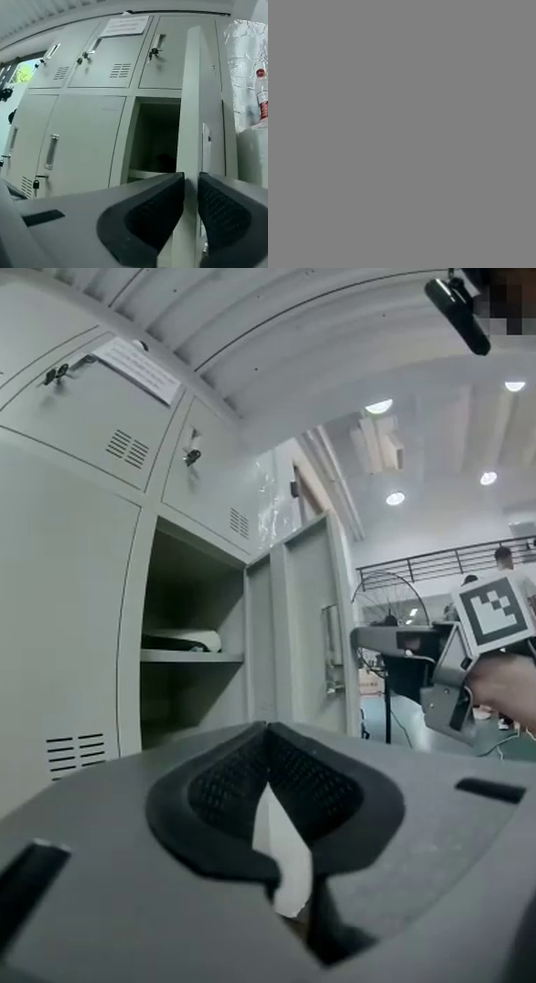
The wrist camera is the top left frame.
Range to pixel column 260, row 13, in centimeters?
It's roughly 76.1 centimeters from the lens.

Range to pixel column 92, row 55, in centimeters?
It's roughly 55.3 centimeters from the lens.

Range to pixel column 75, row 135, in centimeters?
It's roughly 46.4 centimeters from the lens.

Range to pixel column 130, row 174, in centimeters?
It's roughly 41.1 centimeters from the lens.

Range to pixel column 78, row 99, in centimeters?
It's roughly 50.4 centimeters from the lens.

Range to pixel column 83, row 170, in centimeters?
It's roughly 42.3 centimeters from the lens.

